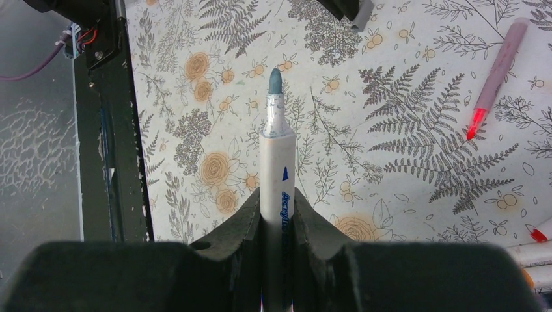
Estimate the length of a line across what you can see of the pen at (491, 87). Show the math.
Real span ≈ 11.3 cm
Endpoints: (468, 140), (522, 18)
Span in pixels = √((522 − 468)² + (140 − 18)²) = 133 px
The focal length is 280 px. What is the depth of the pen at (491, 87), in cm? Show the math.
Distance = focal length × real span / span in pixels = 280 × 11.3 / 133 = 23.8 cm
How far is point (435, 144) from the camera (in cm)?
24.0
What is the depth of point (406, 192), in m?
0.243
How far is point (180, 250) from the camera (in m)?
0.034
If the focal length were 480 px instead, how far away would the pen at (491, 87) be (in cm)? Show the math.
Distance = focal length × real span / span in pixels = 480 × 11.3 / 133 = 40.8 cm
